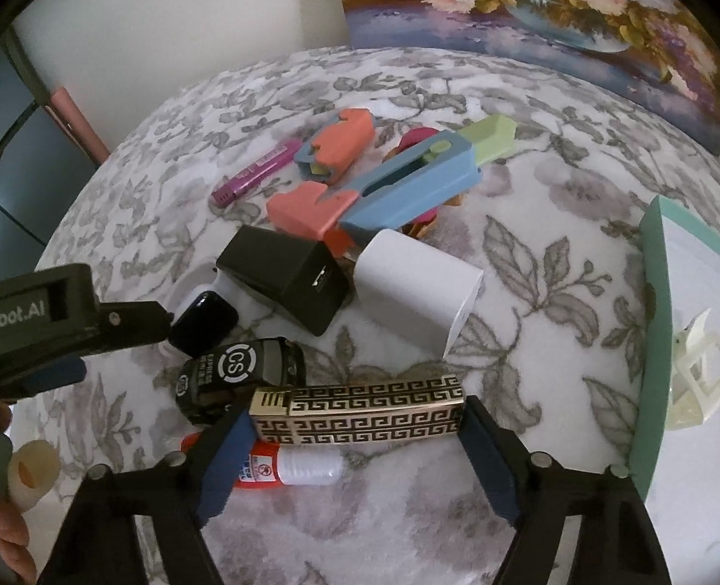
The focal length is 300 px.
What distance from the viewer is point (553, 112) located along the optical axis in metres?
0.20

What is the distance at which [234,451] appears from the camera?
81mm

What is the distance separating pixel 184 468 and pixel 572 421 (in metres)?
0.15

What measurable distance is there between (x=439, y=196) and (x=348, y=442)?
103 mm

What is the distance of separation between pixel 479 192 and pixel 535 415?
0.417 ft

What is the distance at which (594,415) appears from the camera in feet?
0.32

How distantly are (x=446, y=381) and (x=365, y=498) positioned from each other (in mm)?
60

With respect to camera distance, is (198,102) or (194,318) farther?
(198,102)

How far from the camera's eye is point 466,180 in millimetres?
114

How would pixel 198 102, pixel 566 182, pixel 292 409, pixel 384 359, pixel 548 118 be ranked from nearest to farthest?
1. pixel 292 409
2. pixel 384 359
3. pixel 566 182
4. pixel 548 118
5. pixel 198 102

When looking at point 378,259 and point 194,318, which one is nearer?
point 378,259

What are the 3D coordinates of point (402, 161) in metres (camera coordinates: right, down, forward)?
(0.020, -0.061, 0.130)

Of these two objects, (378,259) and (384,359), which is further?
(384,359)

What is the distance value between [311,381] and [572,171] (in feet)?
0.71

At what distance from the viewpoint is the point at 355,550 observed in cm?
9.2

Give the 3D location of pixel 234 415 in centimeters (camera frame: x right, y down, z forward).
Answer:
(-4.3, 4.1, 9.0)

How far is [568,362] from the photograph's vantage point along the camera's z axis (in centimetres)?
11.2

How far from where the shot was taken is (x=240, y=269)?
124 millimetres

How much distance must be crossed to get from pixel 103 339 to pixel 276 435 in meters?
0.07

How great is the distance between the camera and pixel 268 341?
0.12 metres

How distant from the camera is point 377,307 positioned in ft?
0.40

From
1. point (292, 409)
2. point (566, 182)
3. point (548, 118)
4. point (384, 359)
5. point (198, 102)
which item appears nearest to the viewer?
point (292, 409)

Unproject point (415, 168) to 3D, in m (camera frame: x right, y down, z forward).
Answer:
(0.026, -0.058, 0.130)
